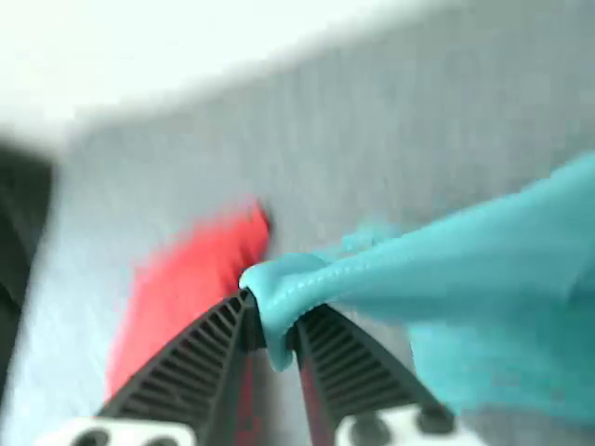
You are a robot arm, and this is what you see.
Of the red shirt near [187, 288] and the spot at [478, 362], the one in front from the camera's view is the spot at [478, 362].
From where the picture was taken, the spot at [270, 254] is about 40.4 centimeters away.
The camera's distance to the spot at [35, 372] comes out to 45.9 centimeters.
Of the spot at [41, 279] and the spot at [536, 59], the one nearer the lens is the spot at [536, 59].
